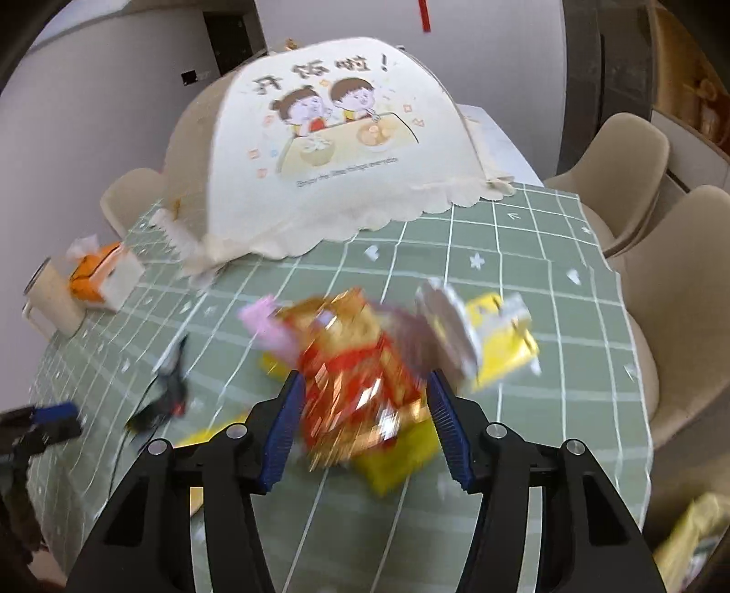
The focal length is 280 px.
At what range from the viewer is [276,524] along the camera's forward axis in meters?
0.132

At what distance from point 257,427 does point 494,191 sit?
0.364 m

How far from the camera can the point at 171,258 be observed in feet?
1.140

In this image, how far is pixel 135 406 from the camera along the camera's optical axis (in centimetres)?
19.8

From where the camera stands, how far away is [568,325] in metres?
0.186

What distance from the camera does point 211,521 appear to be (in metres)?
0.040

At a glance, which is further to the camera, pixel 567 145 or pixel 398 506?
pixel 567 145

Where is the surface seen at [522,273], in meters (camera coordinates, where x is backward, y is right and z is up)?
(-0.228, 0.143, 0.030)

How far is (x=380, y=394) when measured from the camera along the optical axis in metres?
0.136

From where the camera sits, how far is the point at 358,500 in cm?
13.9

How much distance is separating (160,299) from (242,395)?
208 millimetres

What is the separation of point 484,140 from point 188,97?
9.209 feet

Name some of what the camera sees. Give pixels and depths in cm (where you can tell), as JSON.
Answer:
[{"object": "yellow trash bag", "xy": [694, 534]}, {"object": "black wrapper", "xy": [164, 388], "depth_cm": 18.8}]

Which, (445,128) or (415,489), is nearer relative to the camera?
(415,489)

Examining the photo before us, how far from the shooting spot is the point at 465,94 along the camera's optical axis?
123.1cm

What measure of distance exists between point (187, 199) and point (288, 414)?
385 millimetres

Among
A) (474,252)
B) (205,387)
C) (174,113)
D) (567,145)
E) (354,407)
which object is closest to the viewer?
(354,407)

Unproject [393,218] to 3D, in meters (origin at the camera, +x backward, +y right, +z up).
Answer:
(-0.304, 0.031, 0.099)
